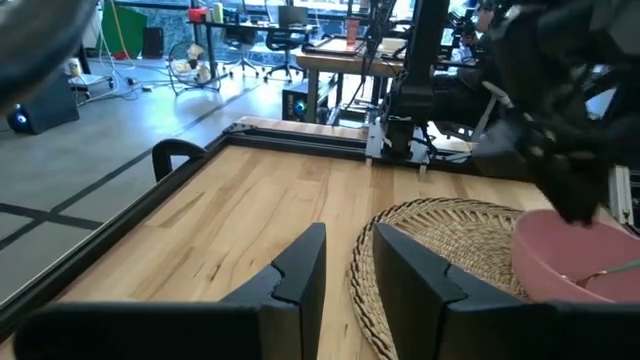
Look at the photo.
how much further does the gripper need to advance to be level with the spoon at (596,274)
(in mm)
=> 219 millimeters
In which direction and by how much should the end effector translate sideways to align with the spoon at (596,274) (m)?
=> Right: 0.309 meters
